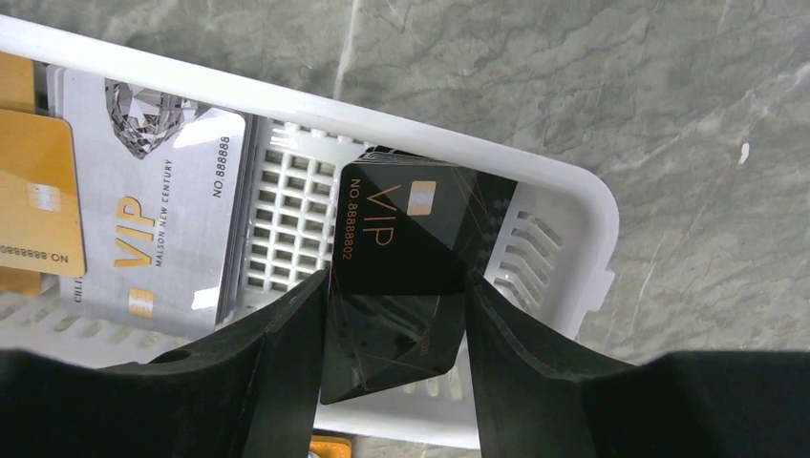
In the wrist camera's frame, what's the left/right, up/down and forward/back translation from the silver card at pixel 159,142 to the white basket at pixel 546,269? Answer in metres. 0.128 metres to the right, 0.042 metres down, 0.021 metres forward
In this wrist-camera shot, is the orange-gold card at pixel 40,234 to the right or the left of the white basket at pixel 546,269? left
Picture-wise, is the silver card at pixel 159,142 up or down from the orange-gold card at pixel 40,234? up
